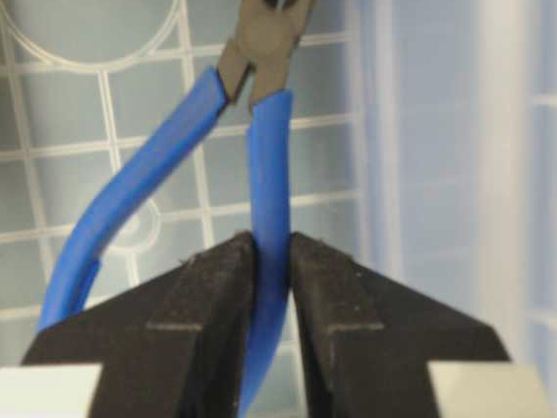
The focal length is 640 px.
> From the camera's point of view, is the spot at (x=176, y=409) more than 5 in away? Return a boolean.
False
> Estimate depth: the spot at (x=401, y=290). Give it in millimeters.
105 mm.
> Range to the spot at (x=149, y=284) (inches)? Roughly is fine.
4 in.
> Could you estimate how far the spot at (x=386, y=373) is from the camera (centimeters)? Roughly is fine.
8 cm.
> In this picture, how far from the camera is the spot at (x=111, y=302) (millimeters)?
99 mm.
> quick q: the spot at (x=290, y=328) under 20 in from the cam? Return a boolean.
True
